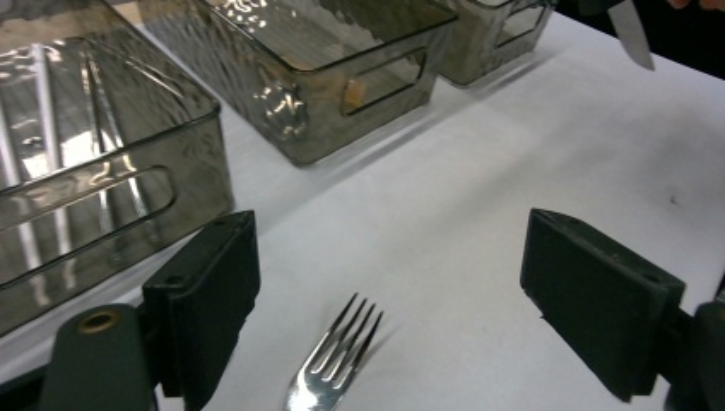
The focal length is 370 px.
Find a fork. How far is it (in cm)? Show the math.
Pixel: (337, 363)
Endpoints: (315, 347), (355, 374)
Span in the image = √((355 - 315)² + (374 - 347)²) = 48 px
Actual span ≈ 2.4 cm
Distance = focal length · actual span / span in the image = 370 · 2.4 / 48 = 18.5 cm
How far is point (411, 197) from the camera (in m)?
0.26
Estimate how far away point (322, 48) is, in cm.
36.9
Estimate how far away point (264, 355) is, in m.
0.18
